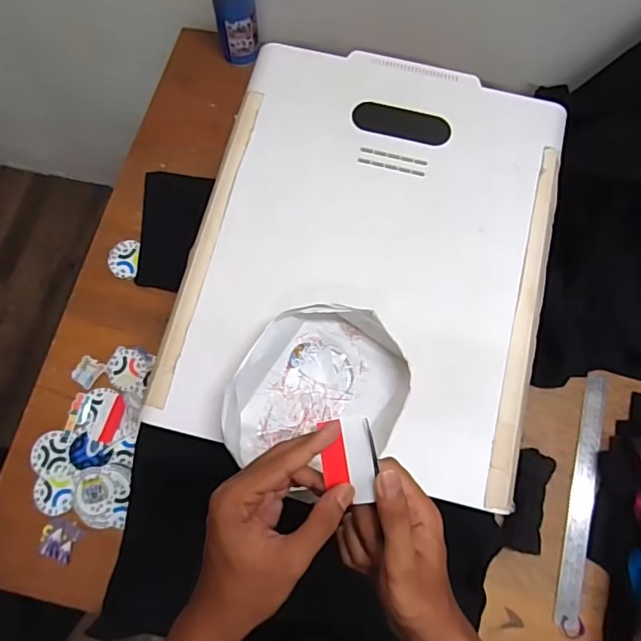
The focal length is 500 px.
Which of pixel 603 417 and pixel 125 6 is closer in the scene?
pixel 603 417

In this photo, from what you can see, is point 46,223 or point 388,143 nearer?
point 388,143

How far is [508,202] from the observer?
0.595 m

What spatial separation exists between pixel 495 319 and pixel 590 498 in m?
0.309

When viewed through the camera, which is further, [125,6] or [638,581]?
[125,6]

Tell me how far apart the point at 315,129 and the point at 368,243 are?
0.161m

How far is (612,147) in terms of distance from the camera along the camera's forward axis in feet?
1.988

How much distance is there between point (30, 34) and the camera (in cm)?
163.4

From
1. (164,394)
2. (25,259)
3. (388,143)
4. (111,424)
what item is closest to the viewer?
(164,394)

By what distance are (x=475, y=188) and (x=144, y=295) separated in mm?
485

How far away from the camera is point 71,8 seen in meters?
1.659

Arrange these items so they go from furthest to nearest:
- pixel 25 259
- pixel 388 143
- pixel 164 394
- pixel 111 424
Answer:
1. pixel 25 259
2. pixel 111 424
3. pixel 388 143
4. pixel 164 394

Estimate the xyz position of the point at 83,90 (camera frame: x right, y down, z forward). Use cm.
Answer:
(-82.5, -80.1, 175.0)

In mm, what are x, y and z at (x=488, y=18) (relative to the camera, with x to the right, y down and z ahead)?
(246, -444, 739)

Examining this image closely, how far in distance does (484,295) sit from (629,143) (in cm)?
25.5

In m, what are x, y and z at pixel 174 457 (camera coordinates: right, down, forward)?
(-0.191, 0.180, 0.662)

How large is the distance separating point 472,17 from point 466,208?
1.170 ft

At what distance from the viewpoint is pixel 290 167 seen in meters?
0.611

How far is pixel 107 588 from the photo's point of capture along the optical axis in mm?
618

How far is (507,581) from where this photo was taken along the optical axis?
0.634 m

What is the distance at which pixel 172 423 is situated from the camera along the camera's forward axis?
0.533m

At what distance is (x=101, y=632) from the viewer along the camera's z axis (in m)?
0.597

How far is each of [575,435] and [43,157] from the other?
1.840m
